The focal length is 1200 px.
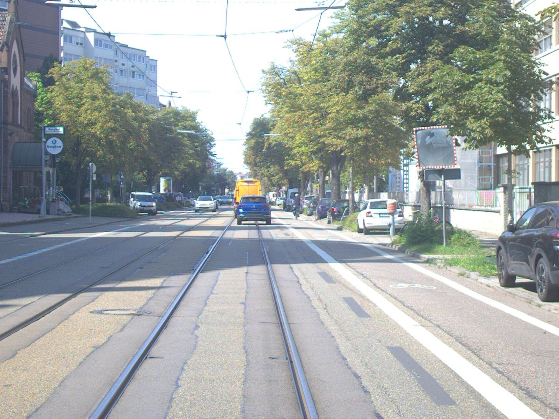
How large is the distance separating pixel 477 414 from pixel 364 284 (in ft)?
41.8

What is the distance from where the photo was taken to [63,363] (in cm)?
1100

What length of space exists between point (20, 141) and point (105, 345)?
197 ft

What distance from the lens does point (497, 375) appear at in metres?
10.7

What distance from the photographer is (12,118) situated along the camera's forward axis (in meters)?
70.3

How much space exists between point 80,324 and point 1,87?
180ft

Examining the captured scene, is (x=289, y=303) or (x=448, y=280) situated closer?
(x=289, y=303)

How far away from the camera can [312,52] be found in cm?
7313

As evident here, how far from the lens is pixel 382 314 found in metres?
16.1

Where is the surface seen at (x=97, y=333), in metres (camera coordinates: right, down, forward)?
(-2.04, 1.38, 13.39)

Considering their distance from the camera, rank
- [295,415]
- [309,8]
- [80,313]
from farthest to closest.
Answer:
[309,8] > [80,313] > [295,415]

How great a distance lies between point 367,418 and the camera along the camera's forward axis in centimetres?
851

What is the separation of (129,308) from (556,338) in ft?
19.0

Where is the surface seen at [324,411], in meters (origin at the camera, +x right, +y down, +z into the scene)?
(0.32, 1.44, 8.61)

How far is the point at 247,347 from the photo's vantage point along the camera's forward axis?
1228cm

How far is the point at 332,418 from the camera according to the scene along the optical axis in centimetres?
847

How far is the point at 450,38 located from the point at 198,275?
1511cm

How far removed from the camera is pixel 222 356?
11619mm

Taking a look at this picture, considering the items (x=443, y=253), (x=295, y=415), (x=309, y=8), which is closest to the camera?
(x=295, y=415)

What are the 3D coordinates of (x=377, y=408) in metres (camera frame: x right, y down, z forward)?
(0.72, 1.46, 8.86)

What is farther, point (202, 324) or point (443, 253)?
point (443, 253)

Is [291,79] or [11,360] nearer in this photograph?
[11,360]

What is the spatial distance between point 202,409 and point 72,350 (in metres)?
3.57
